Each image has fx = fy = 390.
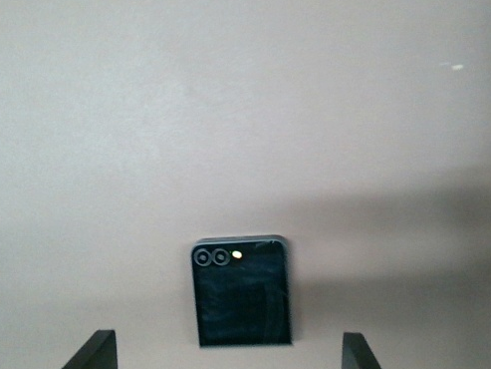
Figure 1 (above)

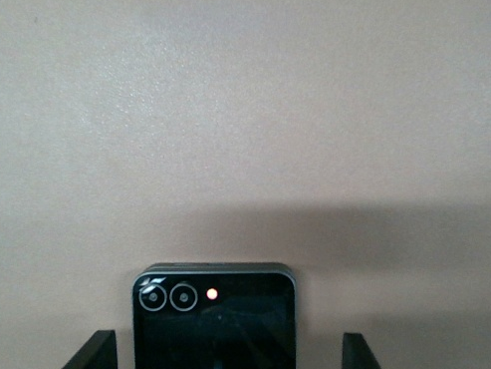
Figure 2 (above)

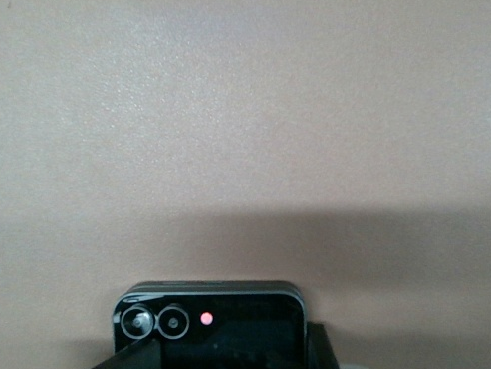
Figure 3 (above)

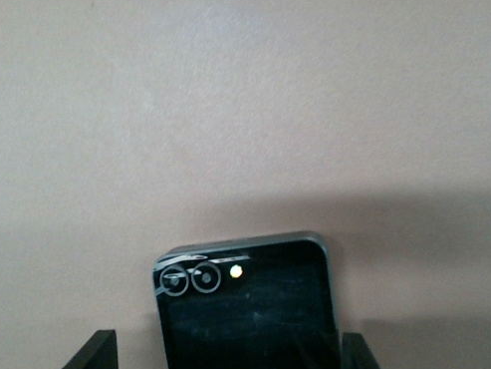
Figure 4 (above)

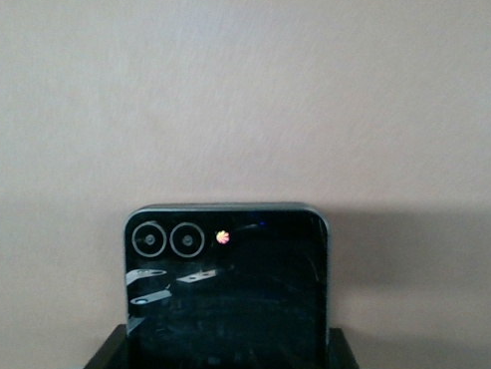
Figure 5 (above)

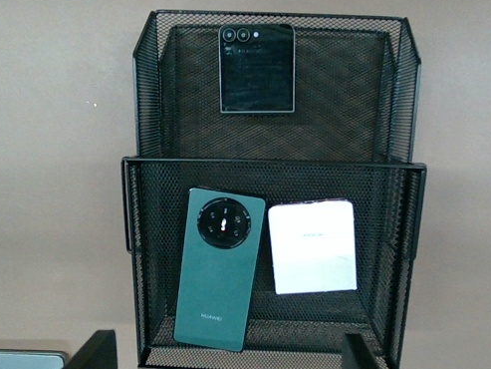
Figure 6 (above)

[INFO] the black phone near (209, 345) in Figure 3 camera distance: 0.139 meters
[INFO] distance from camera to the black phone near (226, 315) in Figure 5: 0.135 meters
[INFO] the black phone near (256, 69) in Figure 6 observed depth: 0.382 meters
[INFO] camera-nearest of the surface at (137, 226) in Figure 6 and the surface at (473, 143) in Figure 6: the surface at (137, 226) in Figure 6
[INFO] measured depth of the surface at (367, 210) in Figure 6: 0.464 meters
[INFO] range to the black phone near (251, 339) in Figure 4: 0.150 meters
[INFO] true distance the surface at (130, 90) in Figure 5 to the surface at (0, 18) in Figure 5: 0.059 meters
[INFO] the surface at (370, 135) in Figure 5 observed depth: 0.146 meters
